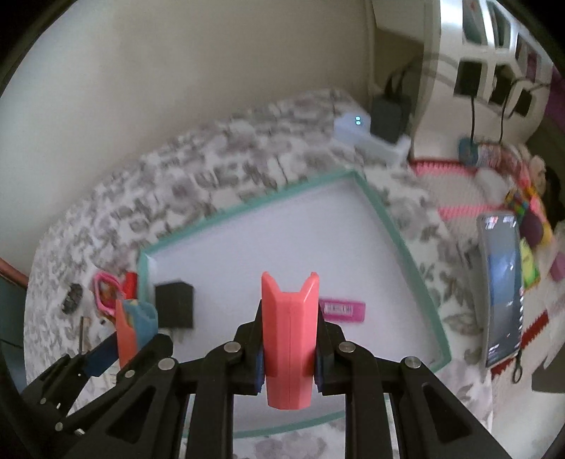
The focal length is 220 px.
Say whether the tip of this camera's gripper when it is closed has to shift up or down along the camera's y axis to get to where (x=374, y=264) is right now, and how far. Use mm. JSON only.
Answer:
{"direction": "up", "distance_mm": 20}

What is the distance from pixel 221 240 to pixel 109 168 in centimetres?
50.5

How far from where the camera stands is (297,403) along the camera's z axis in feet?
0.266

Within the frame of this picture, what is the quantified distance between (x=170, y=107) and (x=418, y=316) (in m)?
0.591

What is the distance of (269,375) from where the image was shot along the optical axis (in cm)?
8.1

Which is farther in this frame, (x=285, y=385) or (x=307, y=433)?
(x=307, y=433)

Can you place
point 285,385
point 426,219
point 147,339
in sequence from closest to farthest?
point 285,385 → point 147,339 → point 426,219

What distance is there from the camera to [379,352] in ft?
0.575

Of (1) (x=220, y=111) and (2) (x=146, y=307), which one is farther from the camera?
(1) (x=220, y=111)

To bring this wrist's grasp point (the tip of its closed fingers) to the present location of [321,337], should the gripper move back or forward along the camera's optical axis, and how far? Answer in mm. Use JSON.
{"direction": "back", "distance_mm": 43}

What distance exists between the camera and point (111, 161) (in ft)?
1.376

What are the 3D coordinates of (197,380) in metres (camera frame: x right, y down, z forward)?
(-0.032, 0.048, 0.064)

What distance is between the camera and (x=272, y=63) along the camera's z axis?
0.340 metres

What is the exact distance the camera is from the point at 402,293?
193 mm

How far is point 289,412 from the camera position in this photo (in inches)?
6.48

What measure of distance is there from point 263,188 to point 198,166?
141mm

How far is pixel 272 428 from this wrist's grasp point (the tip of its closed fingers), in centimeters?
13.2

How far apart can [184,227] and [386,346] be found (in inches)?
11.35

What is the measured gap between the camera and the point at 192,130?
40.1 centimetres

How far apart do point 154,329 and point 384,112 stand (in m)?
0.321

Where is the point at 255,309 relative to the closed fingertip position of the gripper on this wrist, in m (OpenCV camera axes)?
(-0.033, 0.025, 0.085)

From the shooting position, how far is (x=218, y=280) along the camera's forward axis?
0.235m

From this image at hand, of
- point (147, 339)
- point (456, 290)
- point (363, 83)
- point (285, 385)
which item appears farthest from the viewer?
point (363, 83)

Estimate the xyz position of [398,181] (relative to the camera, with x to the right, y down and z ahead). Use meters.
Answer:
(0.150, -0.090, 0.253)

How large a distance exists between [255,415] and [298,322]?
0.167 m

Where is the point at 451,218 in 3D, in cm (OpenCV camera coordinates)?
(22.1, -4.1, 22.9)

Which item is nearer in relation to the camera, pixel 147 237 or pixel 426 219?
pixel 426 219
